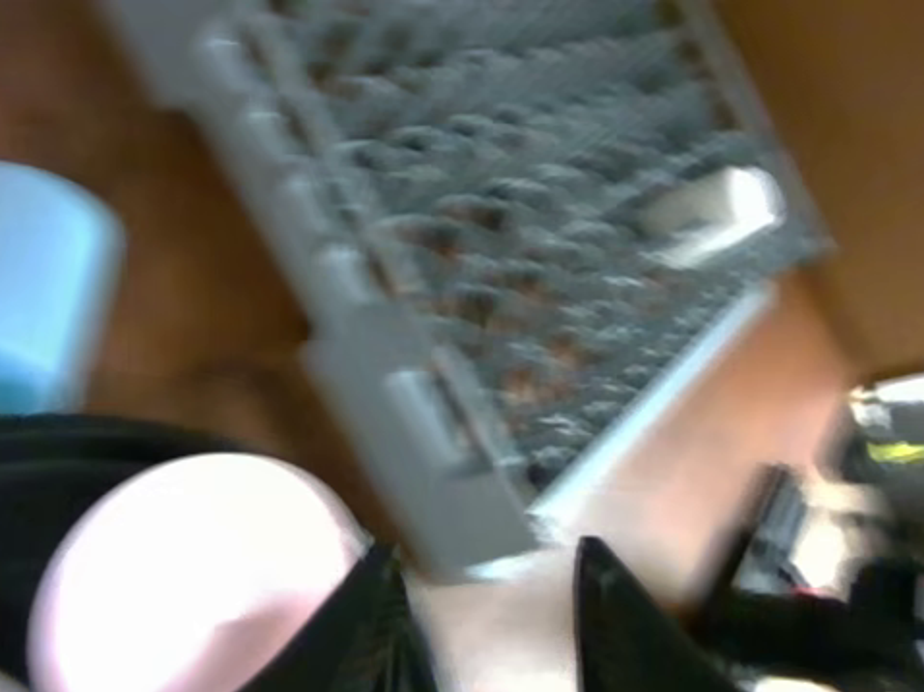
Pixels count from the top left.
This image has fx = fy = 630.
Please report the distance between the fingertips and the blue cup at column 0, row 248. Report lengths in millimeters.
The blue cup at column 0, row 248 sits 248 mm from the gripper's fingertips.
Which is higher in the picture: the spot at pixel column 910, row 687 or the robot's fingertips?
The robot's fingertips are higher in the picture.
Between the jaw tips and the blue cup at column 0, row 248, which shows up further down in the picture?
In the picture, the jaw tips appear further down.
